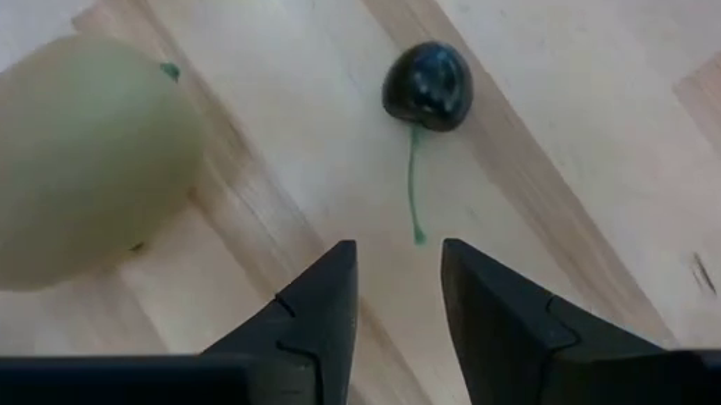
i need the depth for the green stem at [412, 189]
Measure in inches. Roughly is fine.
Around 5 inches.

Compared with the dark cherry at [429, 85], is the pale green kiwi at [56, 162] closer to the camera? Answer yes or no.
yes

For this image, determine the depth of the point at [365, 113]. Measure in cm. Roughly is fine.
Close to 14 centimeters.

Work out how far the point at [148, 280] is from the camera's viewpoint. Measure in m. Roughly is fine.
Depth: 0.14 meters.

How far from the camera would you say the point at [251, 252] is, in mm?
It's roughly 141 millimeters from the lens.

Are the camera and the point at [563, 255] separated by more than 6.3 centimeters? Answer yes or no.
yes

